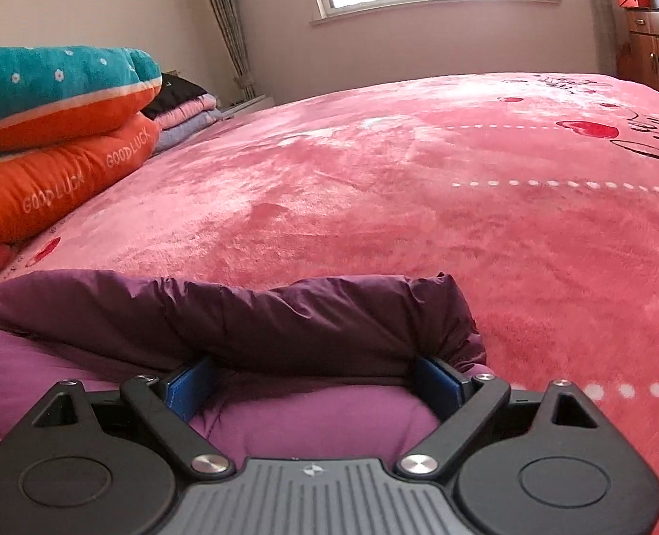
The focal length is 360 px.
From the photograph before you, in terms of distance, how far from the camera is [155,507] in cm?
4.3

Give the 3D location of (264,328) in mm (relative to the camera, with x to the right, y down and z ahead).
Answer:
(-21, 20, 115)

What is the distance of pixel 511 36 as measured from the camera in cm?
146.5

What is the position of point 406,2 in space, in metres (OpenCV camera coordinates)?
(0.408, -1.491, 1.560)

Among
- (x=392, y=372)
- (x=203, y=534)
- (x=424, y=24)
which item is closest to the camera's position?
(x=203, y=534)

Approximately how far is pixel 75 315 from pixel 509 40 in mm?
2156

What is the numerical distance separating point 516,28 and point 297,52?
1281mm

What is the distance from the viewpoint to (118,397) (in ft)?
0.27

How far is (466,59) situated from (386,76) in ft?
1.54

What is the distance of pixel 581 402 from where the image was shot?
0.07 metres

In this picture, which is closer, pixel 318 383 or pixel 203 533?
pixel 203 533

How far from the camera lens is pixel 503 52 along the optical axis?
153.8 cm

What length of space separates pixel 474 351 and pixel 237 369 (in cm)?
8.4

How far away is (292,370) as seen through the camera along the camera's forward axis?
0.391 feet

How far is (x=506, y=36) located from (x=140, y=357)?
2149 mm

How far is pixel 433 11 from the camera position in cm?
153.8

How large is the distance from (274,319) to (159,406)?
48mm

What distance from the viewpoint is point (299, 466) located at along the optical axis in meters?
0.06

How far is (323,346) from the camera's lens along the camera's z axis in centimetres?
11.5

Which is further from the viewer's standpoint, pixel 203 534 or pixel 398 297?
pixel 398 297

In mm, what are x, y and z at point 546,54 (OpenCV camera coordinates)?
(1166, -1205, 1443)

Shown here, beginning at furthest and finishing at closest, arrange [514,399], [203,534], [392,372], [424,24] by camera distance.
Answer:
[424,24], [392,372], [514,399], [203,534]

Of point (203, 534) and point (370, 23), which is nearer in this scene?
point (203, 534)
